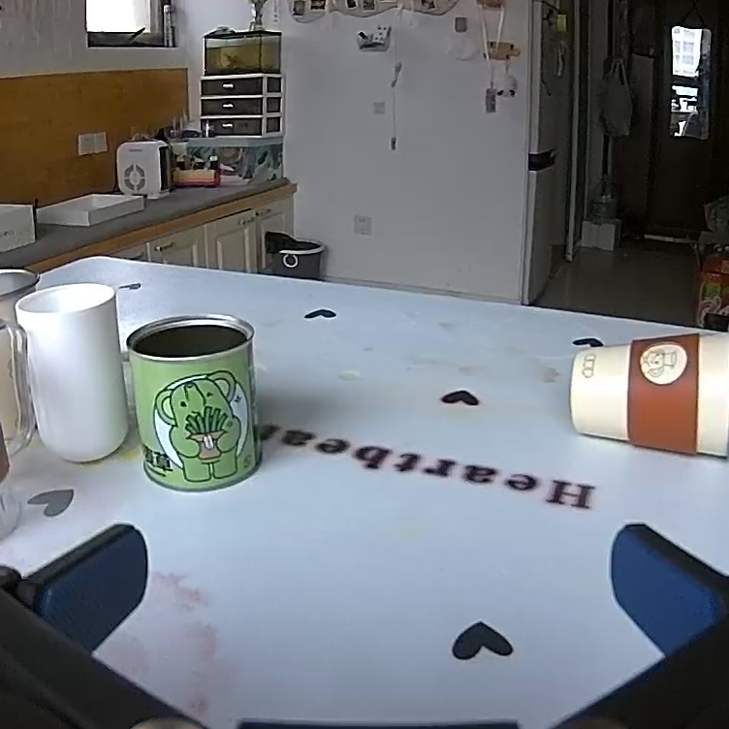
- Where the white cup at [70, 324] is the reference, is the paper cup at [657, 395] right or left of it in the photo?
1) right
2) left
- 1
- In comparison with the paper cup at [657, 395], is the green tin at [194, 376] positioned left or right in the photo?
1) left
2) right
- 1
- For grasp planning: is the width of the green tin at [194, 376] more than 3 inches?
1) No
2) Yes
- 1
